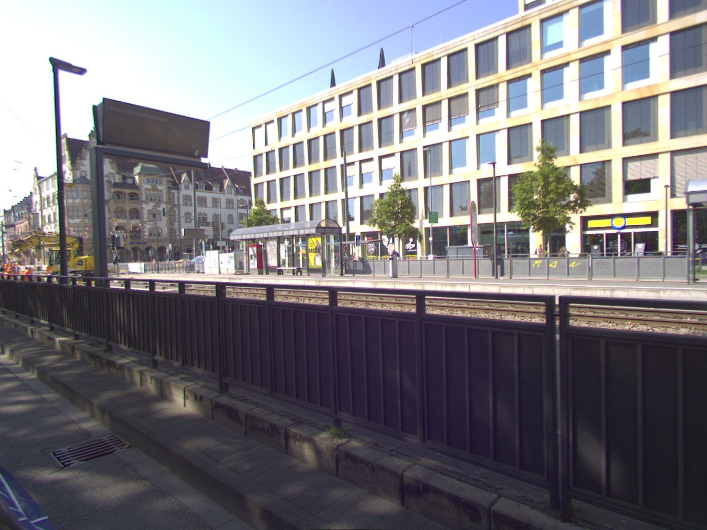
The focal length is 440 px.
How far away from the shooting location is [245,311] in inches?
361

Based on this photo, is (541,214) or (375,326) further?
(541,214)

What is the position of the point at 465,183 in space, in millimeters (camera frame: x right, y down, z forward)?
(9814, -6897, 38656)

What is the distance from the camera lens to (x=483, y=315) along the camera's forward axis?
36.3ft

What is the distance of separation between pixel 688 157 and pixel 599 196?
5.40 meters

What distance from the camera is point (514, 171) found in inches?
1389

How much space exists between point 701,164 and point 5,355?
35.0 metres

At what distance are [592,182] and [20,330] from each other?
33883 mm

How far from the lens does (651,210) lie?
2916cm

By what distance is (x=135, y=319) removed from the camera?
5073 millimetres

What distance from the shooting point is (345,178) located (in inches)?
1627

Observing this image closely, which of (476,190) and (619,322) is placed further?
(476,190)

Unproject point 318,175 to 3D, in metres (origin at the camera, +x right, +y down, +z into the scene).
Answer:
(-4.08, -10.12, 51.23)

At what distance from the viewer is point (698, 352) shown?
439 cm

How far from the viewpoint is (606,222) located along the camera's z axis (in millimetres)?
31249

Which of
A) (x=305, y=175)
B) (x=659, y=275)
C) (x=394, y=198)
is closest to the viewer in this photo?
(x=659, y=275)

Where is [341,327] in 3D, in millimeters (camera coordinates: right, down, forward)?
(-181, 930, 6819)

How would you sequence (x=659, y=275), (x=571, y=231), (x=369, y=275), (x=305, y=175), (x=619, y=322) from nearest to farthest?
(x=619, y=322) < (x=659, y=275) < (x=369, y=275) < (x=571, y=231) < (x=305, y=175)

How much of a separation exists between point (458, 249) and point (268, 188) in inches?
1355

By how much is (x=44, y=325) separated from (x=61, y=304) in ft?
3.06

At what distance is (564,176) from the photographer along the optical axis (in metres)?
27.5

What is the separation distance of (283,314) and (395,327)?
272 cm
